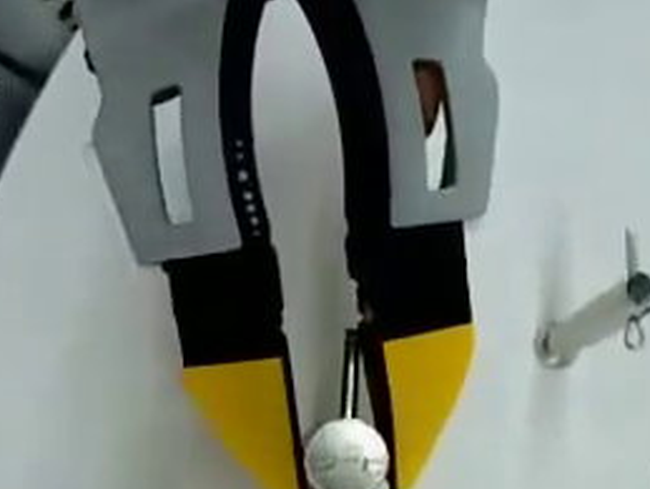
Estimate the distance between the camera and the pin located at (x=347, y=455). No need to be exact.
112 mm
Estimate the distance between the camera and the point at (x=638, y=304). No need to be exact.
131 mm
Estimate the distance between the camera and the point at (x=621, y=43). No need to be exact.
268 mm
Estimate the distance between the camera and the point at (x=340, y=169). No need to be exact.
216 mm
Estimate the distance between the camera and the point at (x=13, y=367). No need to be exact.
174 mm
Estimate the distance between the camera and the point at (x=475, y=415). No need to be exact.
177 mm
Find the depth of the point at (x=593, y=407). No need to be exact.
178 mm
